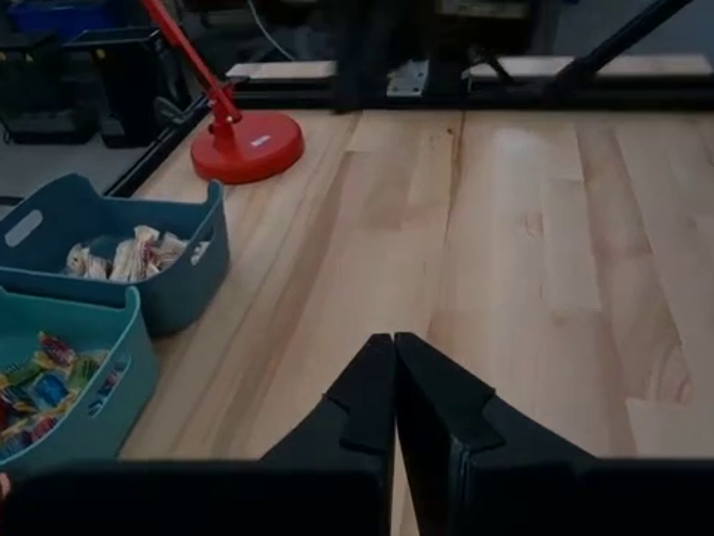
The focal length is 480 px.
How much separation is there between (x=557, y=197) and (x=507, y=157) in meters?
0.091

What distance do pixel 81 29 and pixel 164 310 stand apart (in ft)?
9.816

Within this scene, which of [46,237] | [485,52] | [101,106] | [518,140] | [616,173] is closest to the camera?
[485,52]

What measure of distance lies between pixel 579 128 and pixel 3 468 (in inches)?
25.67

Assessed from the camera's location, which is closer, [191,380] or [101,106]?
[191,380]

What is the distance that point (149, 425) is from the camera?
35.2 centimetres

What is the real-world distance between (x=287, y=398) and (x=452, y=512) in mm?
308

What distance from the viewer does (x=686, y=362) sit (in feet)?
1.159

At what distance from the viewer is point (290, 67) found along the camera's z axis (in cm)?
83.4

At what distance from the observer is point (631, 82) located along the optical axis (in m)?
0.648

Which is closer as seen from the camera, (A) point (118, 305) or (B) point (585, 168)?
(A) point (118, 305)

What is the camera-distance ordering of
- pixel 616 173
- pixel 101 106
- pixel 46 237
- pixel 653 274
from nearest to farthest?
pixel 653 274 → pixel 46 237 → pixel 616 173 → pixel 101 106

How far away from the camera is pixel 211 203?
44.7 centimetres

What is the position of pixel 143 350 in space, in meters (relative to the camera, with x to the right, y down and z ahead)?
(-0.155, 0.060, 0.344)

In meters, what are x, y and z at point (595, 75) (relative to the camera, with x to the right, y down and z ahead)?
(0.324, -0.262, 0.663)

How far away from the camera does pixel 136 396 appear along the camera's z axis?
0.344 meters

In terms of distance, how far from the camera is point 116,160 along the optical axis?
2446 mm

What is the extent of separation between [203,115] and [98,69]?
6.409 feet

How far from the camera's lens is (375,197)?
1.769 feet

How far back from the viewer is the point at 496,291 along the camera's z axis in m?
0.421

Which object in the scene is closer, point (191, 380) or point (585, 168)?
point (191, 380)

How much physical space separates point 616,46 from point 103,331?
636mm

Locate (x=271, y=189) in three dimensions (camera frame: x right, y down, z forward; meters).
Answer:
(-0.102, -0.092, 0.569)
